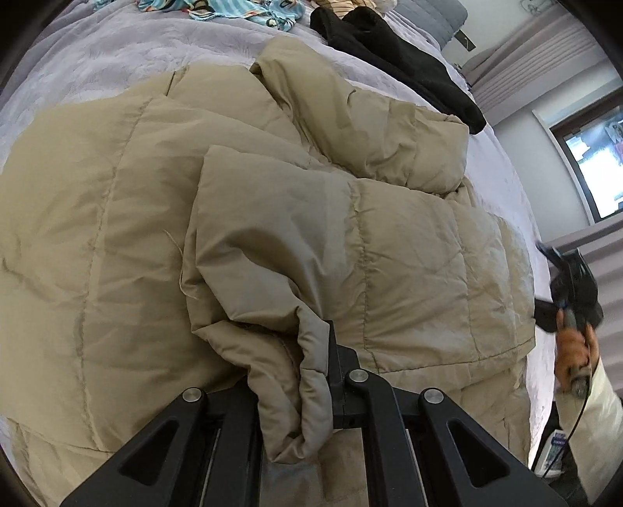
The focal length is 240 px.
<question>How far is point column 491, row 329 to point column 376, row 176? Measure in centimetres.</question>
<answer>16.9 cm</answer>
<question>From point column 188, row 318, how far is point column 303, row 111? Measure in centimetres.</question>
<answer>13.5 cm</answer>
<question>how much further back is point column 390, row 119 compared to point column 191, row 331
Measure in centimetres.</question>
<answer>7.8 cm</answer>
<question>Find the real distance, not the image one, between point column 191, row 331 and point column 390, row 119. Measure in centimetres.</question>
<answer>19.6 cm</answer>
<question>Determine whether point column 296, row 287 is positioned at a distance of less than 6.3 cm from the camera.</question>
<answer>No</answer>
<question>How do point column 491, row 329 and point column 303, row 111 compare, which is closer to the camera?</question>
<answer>Point column 303, row 111</answer>
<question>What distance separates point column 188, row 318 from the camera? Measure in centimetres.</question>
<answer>8.4 cm</answer>
